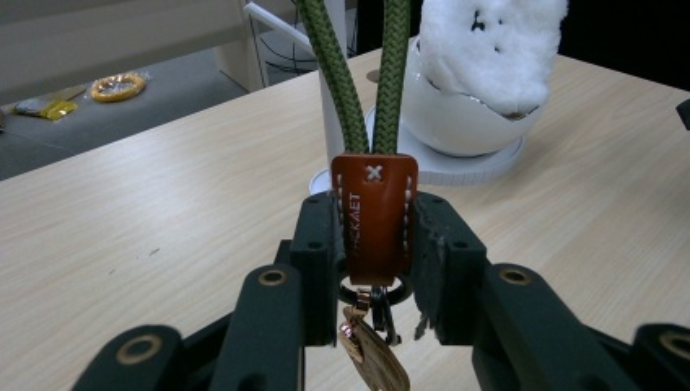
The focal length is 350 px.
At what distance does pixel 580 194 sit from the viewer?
319 mm

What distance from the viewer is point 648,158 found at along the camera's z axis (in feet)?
1.161

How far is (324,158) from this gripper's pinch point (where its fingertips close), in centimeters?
26.5

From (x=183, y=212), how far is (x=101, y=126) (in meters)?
1.748

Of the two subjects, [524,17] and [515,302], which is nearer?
[515,302]

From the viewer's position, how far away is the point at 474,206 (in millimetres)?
313

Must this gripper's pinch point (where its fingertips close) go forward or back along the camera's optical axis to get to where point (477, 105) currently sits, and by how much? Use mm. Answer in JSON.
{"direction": "forward", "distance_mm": 162}

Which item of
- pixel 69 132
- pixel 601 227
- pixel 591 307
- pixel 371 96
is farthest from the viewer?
pixel 69 132

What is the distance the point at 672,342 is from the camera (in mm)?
57

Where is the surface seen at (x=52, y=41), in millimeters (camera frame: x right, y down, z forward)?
(-994, -524, 1192)

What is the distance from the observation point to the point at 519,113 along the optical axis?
0.969 ft

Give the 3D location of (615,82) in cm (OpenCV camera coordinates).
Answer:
(36.6, -15.3, 47.4)

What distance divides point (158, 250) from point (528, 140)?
37.8cm

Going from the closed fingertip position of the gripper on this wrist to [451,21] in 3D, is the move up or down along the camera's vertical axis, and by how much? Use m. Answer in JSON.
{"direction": "up", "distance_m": 0.141}

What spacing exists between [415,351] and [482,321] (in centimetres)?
16.4

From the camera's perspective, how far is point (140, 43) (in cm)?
134.6

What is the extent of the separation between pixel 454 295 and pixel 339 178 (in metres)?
0.043

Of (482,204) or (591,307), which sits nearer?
(591,307)

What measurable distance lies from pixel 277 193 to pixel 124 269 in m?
0.138

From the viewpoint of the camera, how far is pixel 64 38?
1204 mm

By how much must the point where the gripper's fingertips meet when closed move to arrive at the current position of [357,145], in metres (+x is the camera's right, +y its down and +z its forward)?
(-0.006, -0.022, -0.012)

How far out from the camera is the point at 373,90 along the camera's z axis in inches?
19.16

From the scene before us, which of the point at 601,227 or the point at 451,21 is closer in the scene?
the point at 451,21

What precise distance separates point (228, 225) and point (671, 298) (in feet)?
1.098

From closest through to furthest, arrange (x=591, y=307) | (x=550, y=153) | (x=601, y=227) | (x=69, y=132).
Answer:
(x=591, y=307), (x=601, y=227), (x=550, y=153), (x=69, y=132)

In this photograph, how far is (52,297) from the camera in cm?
25.9

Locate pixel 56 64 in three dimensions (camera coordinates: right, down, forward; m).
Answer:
(-1.016, -0.462, 1.232)
